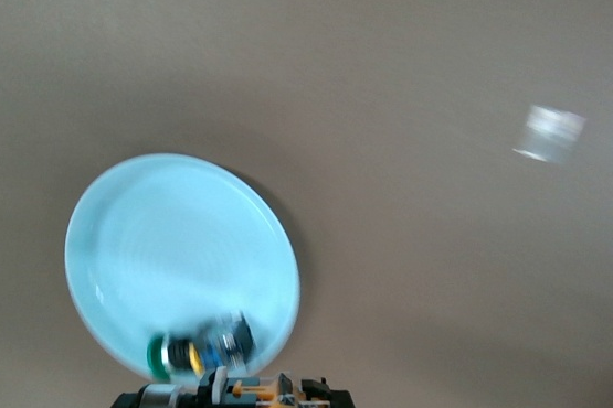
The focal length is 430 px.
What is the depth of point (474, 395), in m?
0.325
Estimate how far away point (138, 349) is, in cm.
35.6
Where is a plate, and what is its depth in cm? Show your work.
Pixel: (175, 245)
Edge pixels: (65, 267), (295, 262)
Apparent size = √((295 − 65)² + (267 − 262)²) = 230 px
Real size ≈ 18.3 cm
Depth = focal length × real size ÷ apparent size = 430 × 18.3 ÷ 230 = 34.2 cm
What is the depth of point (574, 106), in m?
0.256
